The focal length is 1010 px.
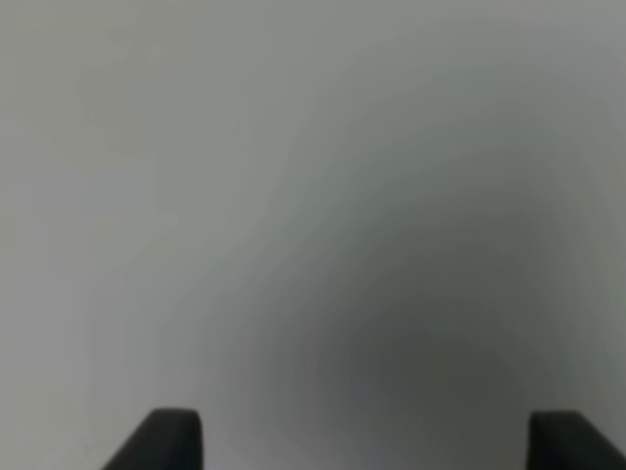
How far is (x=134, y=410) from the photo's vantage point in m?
0.306

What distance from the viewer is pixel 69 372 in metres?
0.313

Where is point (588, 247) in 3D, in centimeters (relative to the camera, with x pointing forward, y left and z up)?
(30.9, -8.5, -0.4)

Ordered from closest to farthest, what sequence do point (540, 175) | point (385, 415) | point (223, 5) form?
point (385, 415) < point (540, 175) < point (223, 5)

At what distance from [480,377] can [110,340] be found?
113mm

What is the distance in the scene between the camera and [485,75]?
0.336m

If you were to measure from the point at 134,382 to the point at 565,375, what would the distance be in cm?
12.8

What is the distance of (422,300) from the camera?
0.309 m

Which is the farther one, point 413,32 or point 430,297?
point 413,32

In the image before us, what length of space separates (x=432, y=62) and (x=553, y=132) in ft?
0.157

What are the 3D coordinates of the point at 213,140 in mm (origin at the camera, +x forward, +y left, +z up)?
(338, 33, 32)

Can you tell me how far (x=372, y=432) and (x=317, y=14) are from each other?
14.7 centimetres

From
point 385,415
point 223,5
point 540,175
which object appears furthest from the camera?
point 223,5

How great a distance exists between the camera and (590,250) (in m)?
0.309

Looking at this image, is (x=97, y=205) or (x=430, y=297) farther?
(x=97, y=205)

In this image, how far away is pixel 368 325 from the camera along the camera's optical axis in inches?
12.12

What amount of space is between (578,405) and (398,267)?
67 mm

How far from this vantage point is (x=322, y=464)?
0.294 meters

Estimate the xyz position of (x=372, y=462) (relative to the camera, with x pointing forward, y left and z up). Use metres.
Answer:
(0.292, -0.017, -0.065)

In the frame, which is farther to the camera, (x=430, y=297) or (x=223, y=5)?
(x=223, y=5)

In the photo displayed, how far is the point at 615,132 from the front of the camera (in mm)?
323

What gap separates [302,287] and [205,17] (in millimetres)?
108

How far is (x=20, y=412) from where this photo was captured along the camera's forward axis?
1.018 feet
